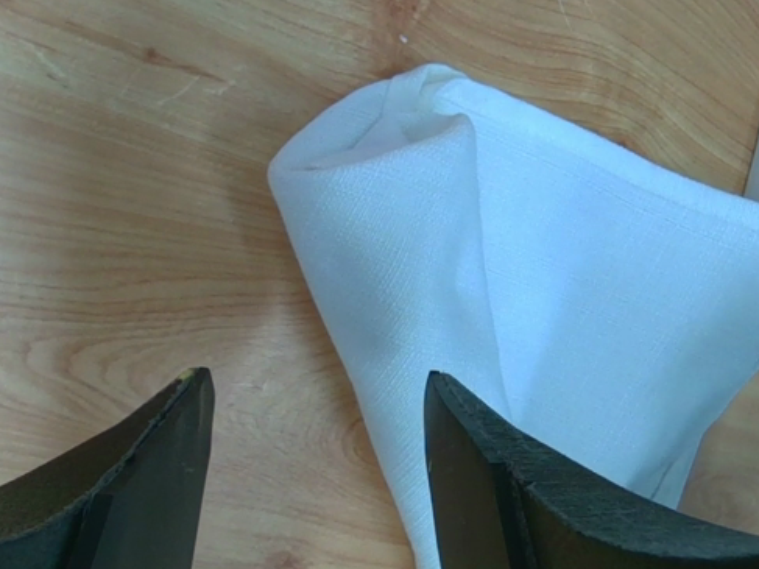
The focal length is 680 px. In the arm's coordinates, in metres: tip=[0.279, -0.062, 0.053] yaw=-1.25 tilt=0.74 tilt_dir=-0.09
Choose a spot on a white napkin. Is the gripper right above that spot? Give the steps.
White napkin: pixel (530, 265)
Spot straight below the gripper: (260, 332)
Offset right in the image ≈ 0.091 m
Offset up in the image ≈ 0.016 m
Image right, in the arm's axes = (cos(yaw), sin(yaw)) = (cos(-1.25), sin(-1.25)) = (0.315, -0.949)
Image up, in the arm's axes = (-sin(yaw), cos(yaw)) = (0.949, 0.315)
Move = offset right × image right + offset up × image up = 0.091 × (0.315, -0.949) + 0.016 × (0.949, 0.315) = (0.044, -0.081) m
Goal = tip + move = (0.279, -0.062) + (0.044, -0.081) = (0.323, -0.143) m
Length of the move = √(0.044² + (-0.081)²) = 0.092 m
Lined up (within 0.02 m)? 0.092 ≥ 0.02, so no
